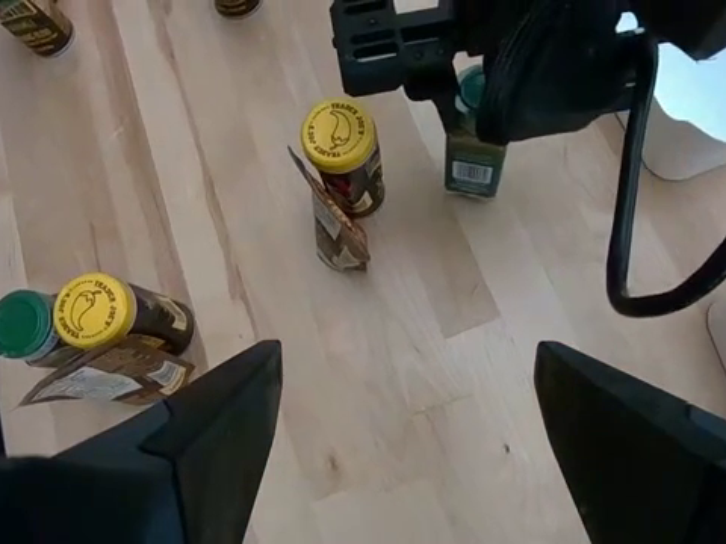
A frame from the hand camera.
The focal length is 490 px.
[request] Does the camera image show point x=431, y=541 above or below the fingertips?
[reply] Below.
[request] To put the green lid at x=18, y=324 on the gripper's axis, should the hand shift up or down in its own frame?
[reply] Down.
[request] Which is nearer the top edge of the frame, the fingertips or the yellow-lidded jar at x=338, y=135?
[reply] The yellow-lidded jar at x=338, y=135.
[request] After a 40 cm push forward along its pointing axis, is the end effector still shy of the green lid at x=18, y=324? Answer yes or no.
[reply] No.
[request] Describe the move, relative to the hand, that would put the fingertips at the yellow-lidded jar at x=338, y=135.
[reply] 2.7 cm to the left, 2.9 cm up, 23.0 cm forward.
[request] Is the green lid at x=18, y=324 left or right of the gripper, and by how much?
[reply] 23.0 cm to the left.
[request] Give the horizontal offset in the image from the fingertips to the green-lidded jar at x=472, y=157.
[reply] 6.6 cm to the right.
